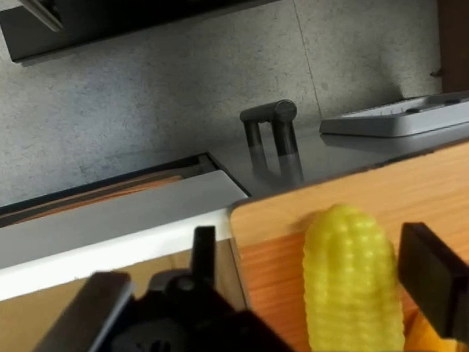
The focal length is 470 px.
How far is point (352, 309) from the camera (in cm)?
16.1
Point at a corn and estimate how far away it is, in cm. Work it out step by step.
Pixel: (350, 267)
Opposite edges: (304, 283), (395, 275)
Size in pixels = √((395 − 304)² + (283 − 275)²) = 91 px
Actual size ≈ 3.1 cm
Depth = focal length × actual size / size in pixels = 470 × 3.1 / 91 = 16.0 cm
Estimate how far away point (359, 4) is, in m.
0.76
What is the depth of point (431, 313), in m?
0.14
